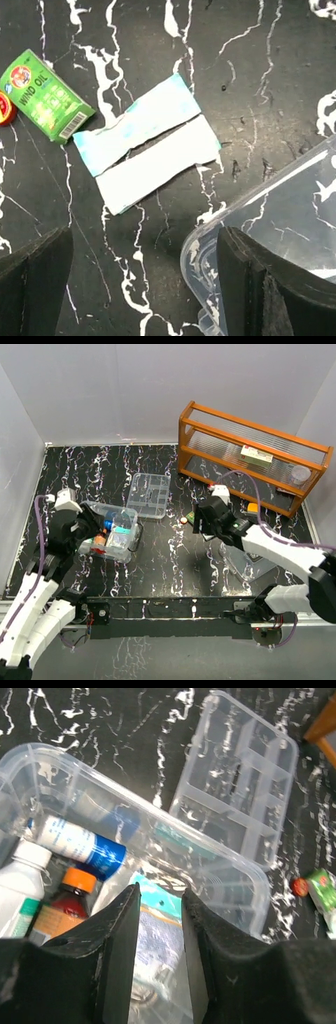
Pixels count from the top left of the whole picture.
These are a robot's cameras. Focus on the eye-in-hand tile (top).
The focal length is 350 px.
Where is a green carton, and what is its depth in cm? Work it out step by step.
Location: (45, 96)
Endpoints: (10, 65), (77, 129)
Size in the image = sqrt((77 - 10)^2 + (129 - 65)^2) = 93 px
Actual size: about 6.2 cm
Distance = focal length * actual size / size in the image = 350 * 6.2 / 93 = 23.3 cm
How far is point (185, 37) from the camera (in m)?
0.24
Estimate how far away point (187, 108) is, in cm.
23.7
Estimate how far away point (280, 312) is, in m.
0.08
